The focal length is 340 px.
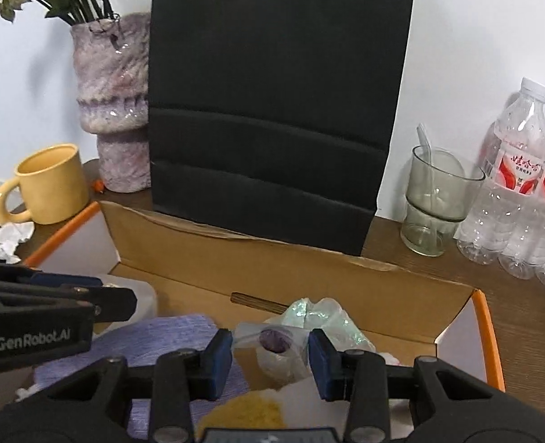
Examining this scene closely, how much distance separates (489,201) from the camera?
0.315 meters

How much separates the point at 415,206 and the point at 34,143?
0.798m

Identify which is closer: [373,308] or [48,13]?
[373,308]

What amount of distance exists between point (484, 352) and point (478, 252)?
0.230 meters

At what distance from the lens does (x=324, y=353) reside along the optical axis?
10.6 cm

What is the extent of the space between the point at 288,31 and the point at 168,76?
132mm

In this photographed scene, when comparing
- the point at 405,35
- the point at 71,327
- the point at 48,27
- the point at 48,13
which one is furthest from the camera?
the point at 48,27

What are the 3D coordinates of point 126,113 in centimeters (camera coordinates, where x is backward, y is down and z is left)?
(-36.2, -13.3, 17.3)

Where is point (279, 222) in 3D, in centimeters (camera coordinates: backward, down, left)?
(-35.0, 0.1, -0.8)

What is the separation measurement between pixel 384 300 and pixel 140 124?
1.089ft

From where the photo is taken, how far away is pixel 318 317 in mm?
198

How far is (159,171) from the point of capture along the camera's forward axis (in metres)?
0.370

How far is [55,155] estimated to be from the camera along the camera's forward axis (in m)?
0.397

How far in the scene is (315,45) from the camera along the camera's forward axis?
0.828 feet

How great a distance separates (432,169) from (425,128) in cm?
8.6

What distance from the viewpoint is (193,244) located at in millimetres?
271

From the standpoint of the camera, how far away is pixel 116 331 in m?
0.178

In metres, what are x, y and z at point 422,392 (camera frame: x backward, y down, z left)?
(-0.070, 0.042, -0.038)

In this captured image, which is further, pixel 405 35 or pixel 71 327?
pixel 405 35

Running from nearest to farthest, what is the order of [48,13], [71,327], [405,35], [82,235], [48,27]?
[71,327]
[405,35]
[82,235]
[48,13]
[48,27]

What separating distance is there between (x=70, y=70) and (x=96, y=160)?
0.636ft

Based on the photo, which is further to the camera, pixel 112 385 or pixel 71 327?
pixel 71 327

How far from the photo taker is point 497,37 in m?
0.264
